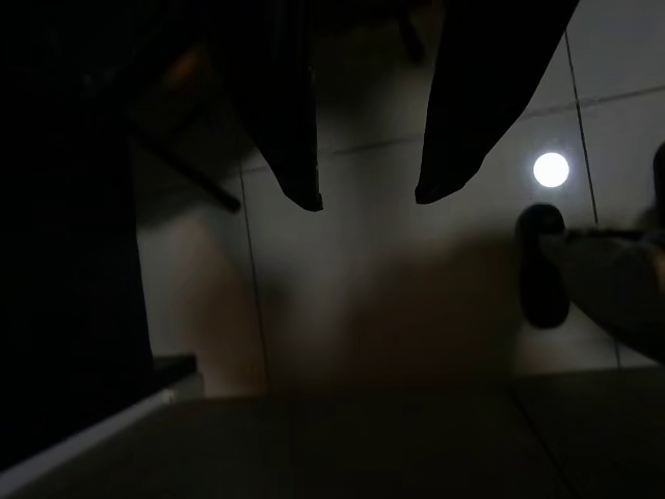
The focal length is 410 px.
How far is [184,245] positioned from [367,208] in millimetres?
328

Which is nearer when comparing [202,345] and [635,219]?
[635,219]

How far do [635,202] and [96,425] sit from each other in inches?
31.57

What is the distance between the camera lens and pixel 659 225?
571 mm

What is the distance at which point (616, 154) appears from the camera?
1.911 ft

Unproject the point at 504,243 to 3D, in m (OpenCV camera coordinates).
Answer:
(0.254, -0.019, 0.607)

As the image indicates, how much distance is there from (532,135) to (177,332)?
2.163 feet

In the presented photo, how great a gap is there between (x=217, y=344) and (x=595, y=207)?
629 mm

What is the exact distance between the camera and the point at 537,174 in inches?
23.60

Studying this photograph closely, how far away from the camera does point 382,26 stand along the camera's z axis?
0.644m

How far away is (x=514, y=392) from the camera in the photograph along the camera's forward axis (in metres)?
0.541

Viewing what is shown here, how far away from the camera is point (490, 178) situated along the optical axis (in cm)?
61.3

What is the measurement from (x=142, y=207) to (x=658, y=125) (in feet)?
2.705

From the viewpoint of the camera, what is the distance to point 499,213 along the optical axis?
60.9 cm

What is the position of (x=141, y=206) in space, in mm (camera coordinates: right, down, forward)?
(-345, -91, 740)

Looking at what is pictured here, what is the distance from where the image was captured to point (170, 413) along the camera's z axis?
24.96 inches

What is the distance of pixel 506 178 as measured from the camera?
1.996 feet

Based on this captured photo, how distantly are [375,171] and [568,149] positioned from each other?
0.282m

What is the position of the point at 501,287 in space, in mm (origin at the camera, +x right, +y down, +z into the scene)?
(249, 45, 606)
